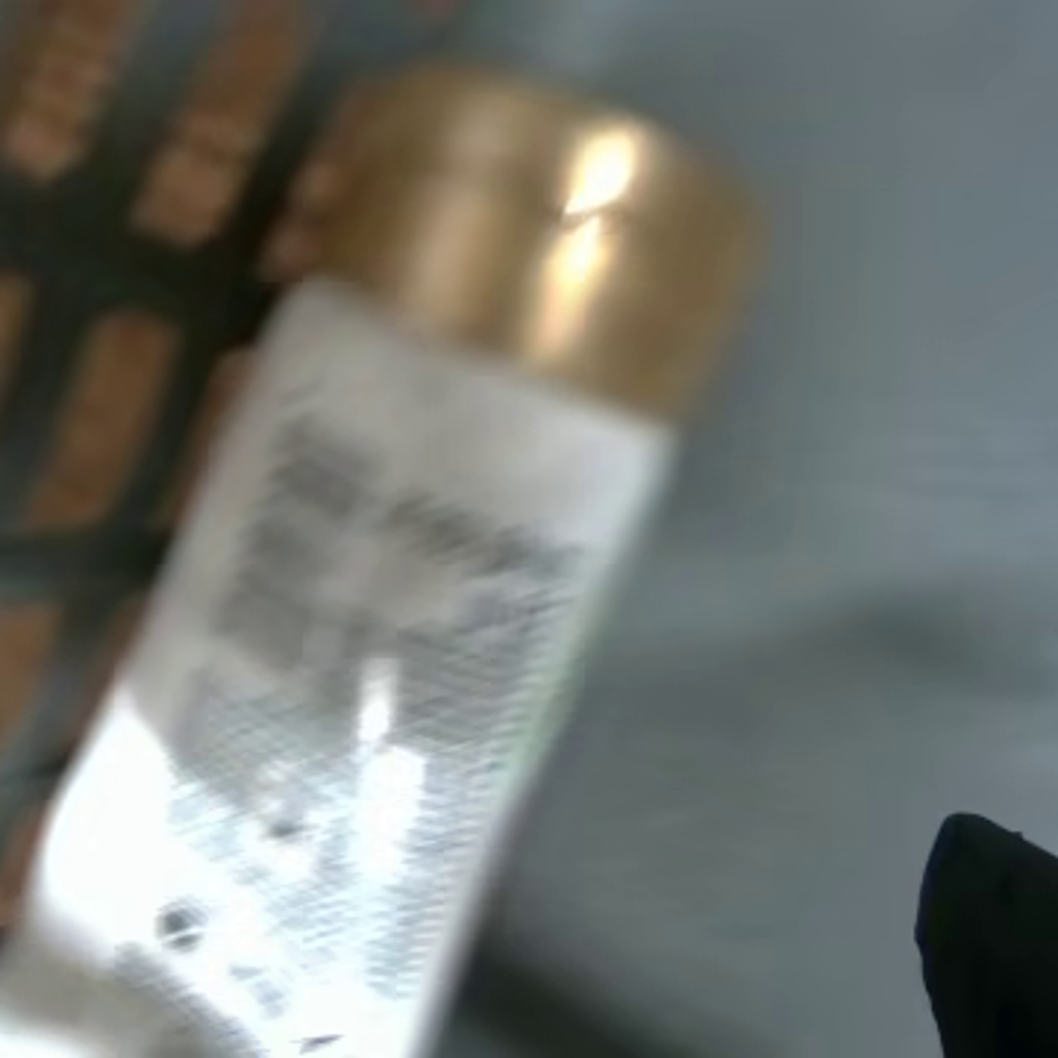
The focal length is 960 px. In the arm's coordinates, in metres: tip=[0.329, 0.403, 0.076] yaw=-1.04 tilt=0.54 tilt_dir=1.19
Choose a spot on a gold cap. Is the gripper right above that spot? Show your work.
Gold cap: at (536, 230)
Going straight down, the gripper lands at: (449, 809)
Error right in the image ≈ 0.010 m
Error up in the image ≈ 0.067 m
Image right, in the arm's axes = (cos(yaw), sin(yaw)) = (cos(-1.04), sin(-1.04)) = (0.506, -0.862)
Image up, in the arm's axes = (-sin(yaw), cos(yaw)) = (0.862, 0.506)
Move = error right × image right + error up × image up = 0.010 × (0.506, -0.862) + 0.067 × (0.862, 0.506) = (0.063, 0.025) m
Target = tip + move = (0.329, 0.403) + (0.063, 0.025) = (0.392, 0.428) m
Length of the move = √(0.063² + 0.025²) = 0.068 m
Lined up (within 0.02 m)? 0.068 ≥ 0.02, so no
